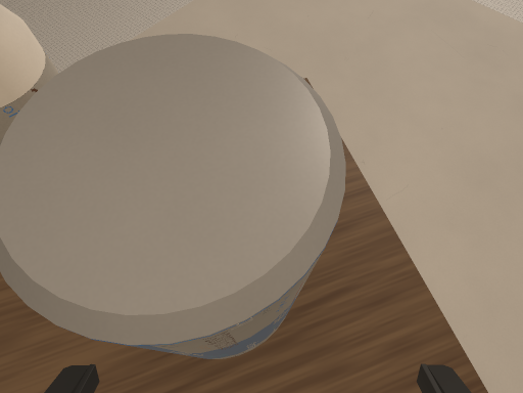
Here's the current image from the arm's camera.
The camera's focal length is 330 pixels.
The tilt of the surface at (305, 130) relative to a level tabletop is 0°.
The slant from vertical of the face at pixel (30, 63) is 0°.
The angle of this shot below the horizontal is 63°.
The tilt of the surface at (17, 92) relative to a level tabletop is 89°.
